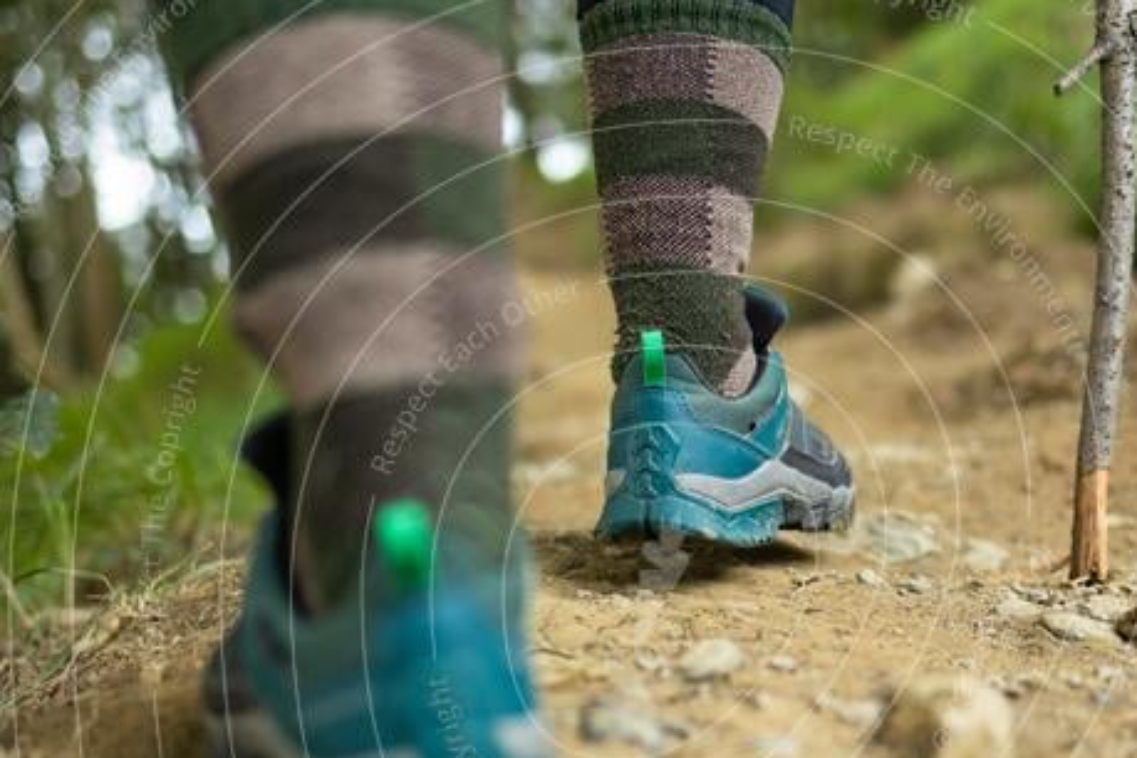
By my estimate, the teal hiking boot at pixel <382, 697> is 31.7 inches from the camera.
The image puts the pebble at pixel <949, 727> at a depth of 35.8 inches.
Along the camera's viewing axis, the striped wool sock at pixel <365, 216> is 33.0 inches out.
The estimated depth of the spot at pixel <484, 397> from the camera is 33.5 inches.
The depth of the spot at pixel <442, 246> is 33.4 inches.
The teal hiking boot at pixel <382, 697> lies at a distance from the spot at pixel <442, 246> of about 6.3 inches.
In camera coordinates, the spot at pixel <689, 756> has a depth of 35.3 inches.
